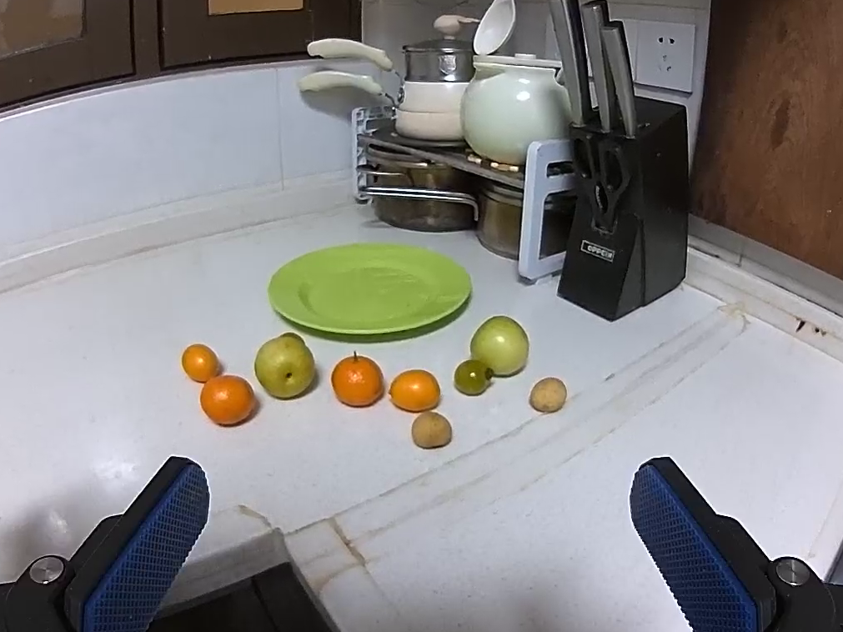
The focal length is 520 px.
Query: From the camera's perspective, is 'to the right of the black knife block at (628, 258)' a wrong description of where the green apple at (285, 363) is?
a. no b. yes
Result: b
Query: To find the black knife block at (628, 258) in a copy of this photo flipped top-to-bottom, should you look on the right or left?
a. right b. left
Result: a
